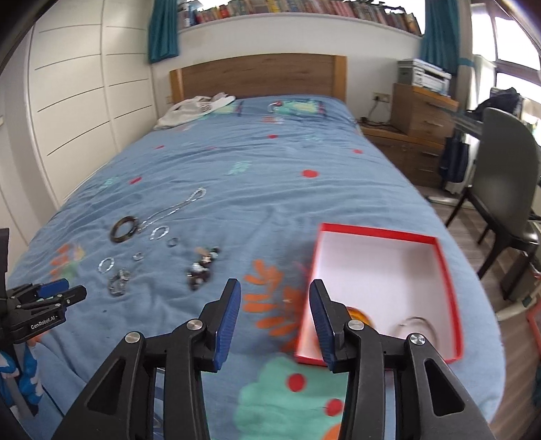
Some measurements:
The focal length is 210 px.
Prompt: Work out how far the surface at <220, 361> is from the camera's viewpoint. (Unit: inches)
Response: It's 2.5 inches away.

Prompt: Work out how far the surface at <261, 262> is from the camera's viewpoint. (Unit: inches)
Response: It's 12.3 inches away.

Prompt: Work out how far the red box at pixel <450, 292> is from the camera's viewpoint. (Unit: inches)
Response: It's 7.8 inches away.

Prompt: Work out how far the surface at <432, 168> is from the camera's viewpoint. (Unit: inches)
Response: It's 54.4 inches away.

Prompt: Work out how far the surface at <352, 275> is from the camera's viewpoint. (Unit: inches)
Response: It's 11.1 inches away.

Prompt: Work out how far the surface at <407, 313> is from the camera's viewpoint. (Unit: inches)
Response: It's 8.7 inches away.

